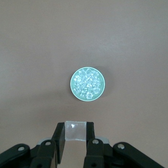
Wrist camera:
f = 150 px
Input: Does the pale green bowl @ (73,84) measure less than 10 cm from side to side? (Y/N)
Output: N
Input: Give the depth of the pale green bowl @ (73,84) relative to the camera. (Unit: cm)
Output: 59.5 cm
